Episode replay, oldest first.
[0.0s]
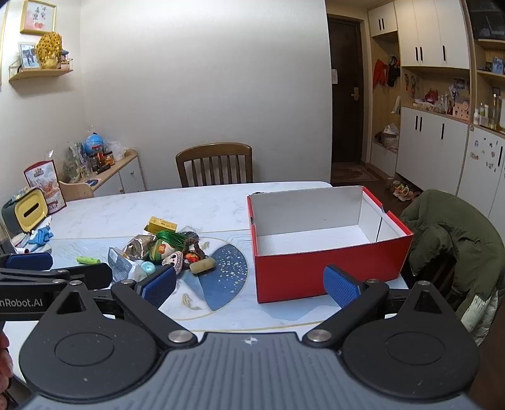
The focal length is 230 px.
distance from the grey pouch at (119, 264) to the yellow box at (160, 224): 6 inches
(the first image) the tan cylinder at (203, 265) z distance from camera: 18 inches
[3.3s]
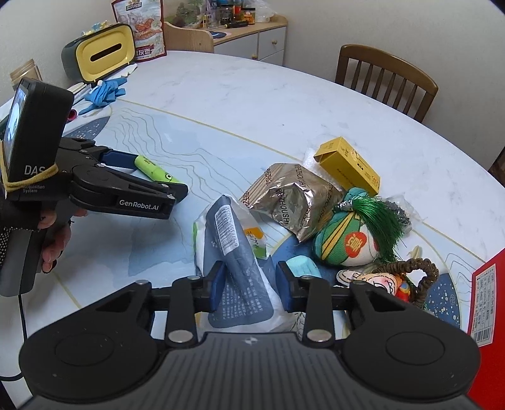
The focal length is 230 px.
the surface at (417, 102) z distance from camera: 30 inches
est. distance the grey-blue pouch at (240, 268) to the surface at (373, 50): 40 inches
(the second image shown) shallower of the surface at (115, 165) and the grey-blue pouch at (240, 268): the grey-blue pouch at (240, 268)
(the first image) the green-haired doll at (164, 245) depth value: 19 inches
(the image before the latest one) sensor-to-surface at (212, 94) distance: 50 inches
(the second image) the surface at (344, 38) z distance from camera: 32 inches
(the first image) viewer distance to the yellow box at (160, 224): 22 inches
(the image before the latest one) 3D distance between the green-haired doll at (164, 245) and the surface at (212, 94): 43 inches
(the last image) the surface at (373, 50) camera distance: 28 inches
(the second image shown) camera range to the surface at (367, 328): 2 inches
